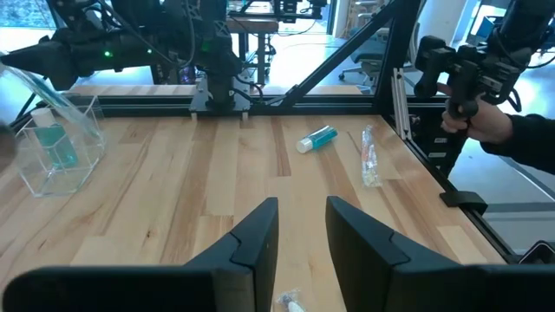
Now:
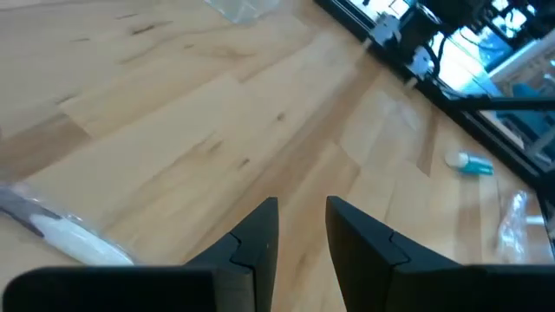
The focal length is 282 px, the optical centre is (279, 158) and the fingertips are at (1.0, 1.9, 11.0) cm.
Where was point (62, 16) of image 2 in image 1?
out of view
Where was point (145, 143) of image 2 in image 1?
out of view
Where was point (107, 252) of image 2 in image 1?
out of view
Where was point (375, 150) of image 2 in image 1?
[238, 191]
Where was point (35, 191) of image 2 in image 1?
out of view
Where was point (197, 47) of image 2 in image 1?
[49, 239]
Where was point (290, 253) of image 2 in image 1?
out of view
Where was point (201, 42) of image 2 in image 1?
[51, 232]
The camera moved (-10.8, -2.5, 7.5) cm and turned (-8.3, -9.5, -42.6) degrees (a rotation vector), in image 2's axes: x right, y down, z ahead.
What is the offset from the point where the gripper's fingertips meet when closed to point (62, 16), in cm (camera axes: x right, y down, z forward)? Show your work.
Same point in image 1: out of view, so can't triangulate
Depth ~ 23.4 cm
Right of the camera ~ -18.3 cm
Down from the camera ~ -12.0 cm
From the fingertips = (right, down, depth) - fingertips = (-18.3, -12.0, 23.4) - (1.0, 1.9, 11.0) = (-19.3, -13.9, 12.4) cm
If I closed now, would that point be between the fingertips? no
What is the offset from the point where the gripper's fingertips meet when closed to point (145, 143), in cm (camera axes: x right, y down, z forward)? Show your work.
Same point in image 1: out of view, so can't triangulate
Depth ~ 20.6 cm
Right of the camera = (x - centre x) * depth / focal length = (145 - 279) * 20.6 / 282 = -9.8 cm
Down from the camera = (y - centre y) * depth / focal length = (143 - 158) * 20.6 / 282 = -1.1 cm
From the fingertips = (right, down, depth) - fingertips = (-9.8, -1.1, 20.6) - (1.0, 1.9, 11.0) = (-10.8, -3.0, 9.6) cm
If I closed now, would that point be between the fingertips? no
